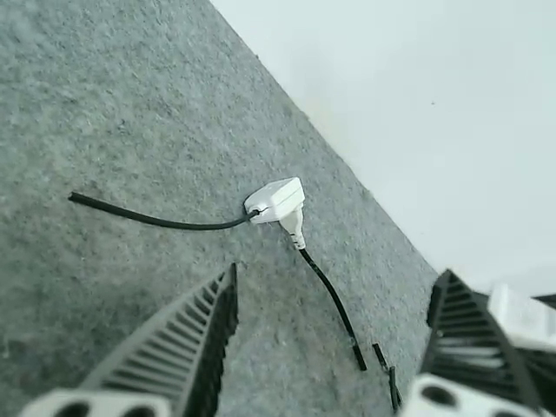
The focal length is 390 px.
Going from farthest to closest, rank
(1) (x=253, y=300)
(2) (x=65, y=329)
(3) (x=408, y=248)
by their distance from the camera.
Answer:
1. (3) (x=408, y=248)
2. (1) (x=253, y=300)
3. (2) (x=65, y=329)

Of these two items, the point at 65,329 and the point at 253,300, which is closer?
the point at 65,329

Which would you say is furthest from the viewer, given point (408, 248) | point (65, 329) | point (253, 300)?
point (408, 248)

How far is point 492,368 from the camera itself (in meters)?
0.08

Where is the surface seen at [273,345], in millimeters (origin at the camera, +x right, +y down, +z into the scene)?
(-2, 89, 258)

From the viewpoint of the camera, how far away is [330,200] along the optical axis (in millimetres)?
427

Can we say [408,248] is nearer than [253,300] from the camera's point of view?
No

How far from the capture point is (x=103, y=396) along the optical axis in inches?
2.86

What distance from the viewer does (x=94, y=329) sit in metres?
0.17

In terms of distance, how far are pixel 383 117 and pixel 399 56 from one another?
7.5 centimetres

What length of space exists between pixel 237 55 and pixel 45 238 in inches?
10.66

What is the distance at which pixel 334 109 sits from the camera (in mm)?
456

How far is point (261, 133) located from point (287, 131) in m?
0.06

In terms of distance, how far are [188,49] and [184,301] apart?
26.1 centimetres

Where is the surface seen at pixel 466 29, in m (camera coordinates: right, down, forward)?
(0.187, -0.176, 0.384)

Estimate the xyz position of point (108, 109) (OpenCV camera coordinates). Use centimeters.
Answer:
(-9.3, -5.6, 21.9)

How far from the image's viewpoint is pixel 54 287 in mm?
160

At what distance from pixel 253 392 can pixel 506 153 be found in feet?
1.44

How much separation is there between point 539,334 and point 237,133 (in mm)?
256

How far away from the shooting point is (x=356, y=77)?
0.43 metres

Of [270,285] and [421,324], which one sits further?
[421,324]

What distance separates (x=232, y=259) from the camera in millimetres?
257

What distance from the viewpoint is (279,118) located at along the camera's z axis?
0.40 m
